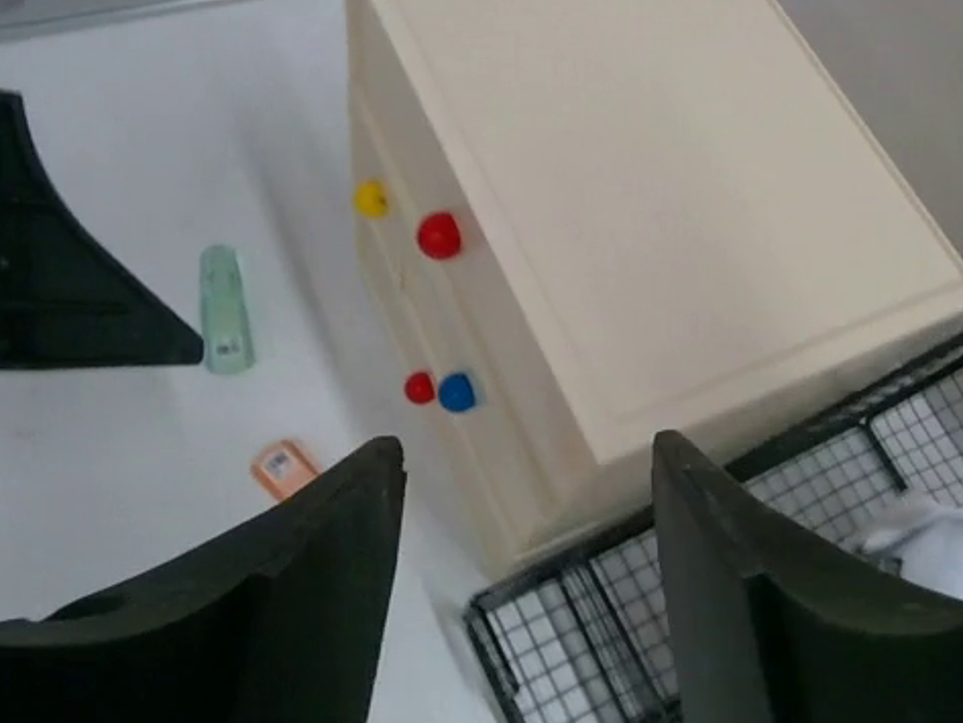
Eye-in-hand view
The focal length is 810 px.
To hide the part of the basket near (642, 717), which half of the photo should you cover, the left or right?
a) left
b) right
Answer:
b) right
Would a gripper starting at the right edge of the image have less or more risk of hitting the basket near (642, 717) than one at the left edge?
a) less
b) more
Answer:
b) more
